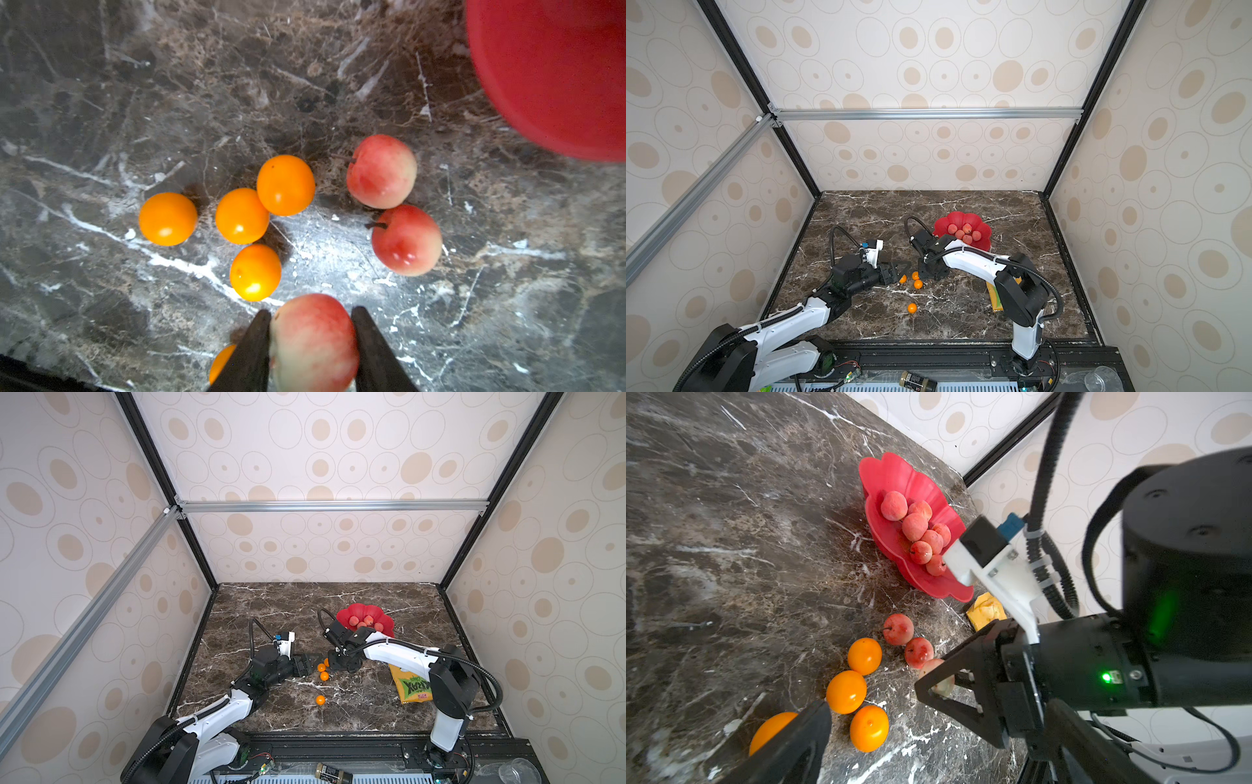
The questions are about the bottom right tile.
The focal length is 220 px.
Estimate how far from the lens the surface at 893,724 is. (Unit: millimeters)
Close to 231 millimeters.

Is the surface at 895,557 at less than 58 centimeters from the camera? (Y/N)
Y

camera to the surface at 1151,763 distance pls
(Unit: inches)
Estimated at 12.1 inches.

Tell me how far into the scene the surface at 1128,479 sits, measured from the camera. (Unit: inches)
That's 4.4 inches.

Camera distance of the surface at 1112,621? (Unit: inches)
Around 5.4 inches.

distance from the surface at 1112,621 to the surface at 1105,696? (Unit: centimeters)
Somewhere around 4.3 centimeters.

